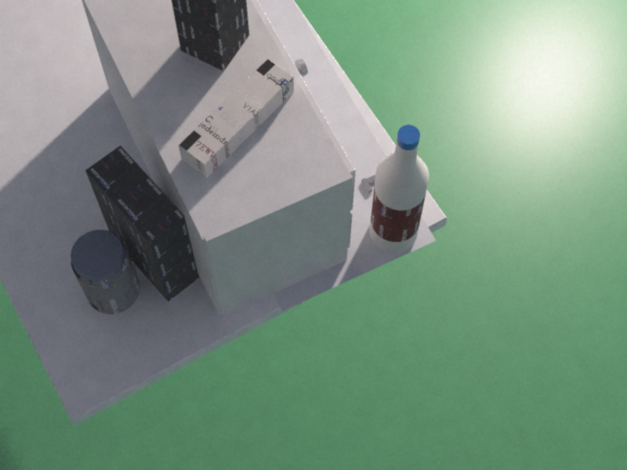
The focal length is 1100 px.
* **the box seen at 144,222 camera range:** 1.50 meters
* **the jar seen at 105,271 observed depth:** 1.55 meters
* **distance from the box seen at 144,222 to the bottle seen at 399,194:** 0.36 meters
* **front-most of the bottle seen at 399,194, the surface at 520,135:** the bottle seen at 399,194
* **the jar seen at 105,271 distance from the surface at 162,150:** 0.20 meters
